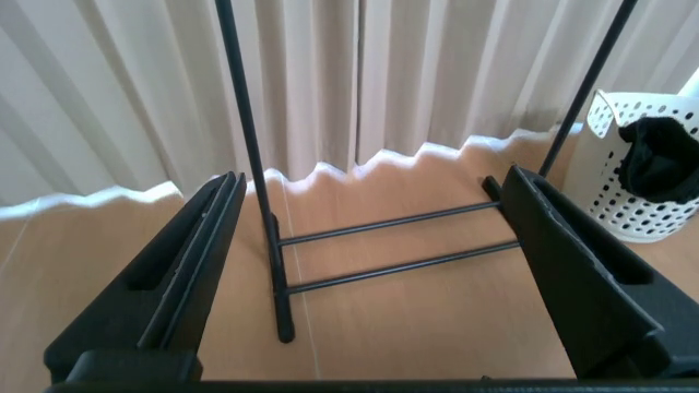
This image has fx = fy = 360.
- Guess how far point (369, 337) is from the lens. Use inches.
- 35 inches
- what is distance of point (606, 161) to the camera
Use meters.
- 0.96 meters
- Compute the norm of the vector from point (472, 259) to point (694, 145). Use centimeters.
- 58 centimeters
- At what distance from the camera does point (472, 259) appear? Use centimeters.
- 105 centimeters
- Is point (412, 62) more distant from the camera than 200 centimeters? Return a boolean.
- False
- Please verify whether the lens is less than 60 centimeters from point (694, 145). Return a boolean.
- False
